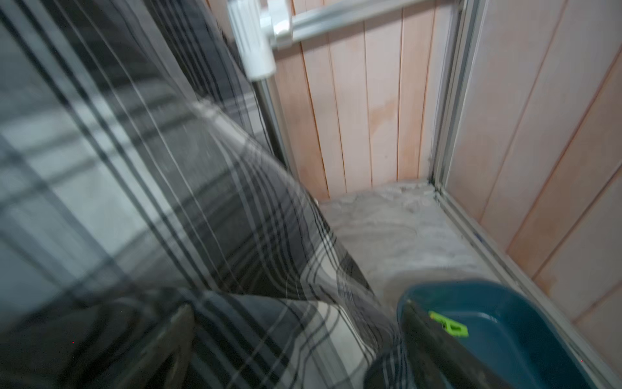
Let me know the depth of the spot at pixel (304,155). A rough figure will do. Use a full sentence.
=> As far as I can tell, the spot at pixel (304,155) is 54cm from the camera.
Where along the depth axis is the spot at pixel (372,169), counting from the camera? A rough figure will do. Use a full sentence.
=> The spot at pixel (372,169) has a depth from the camera of 57cm.
I'd like the distance from the camera to the spot at pixel (514,63). A rough figure will do. Use a full sentence.
=> Measured from the camera, the spot at pixel (514,63) is 33cm away.
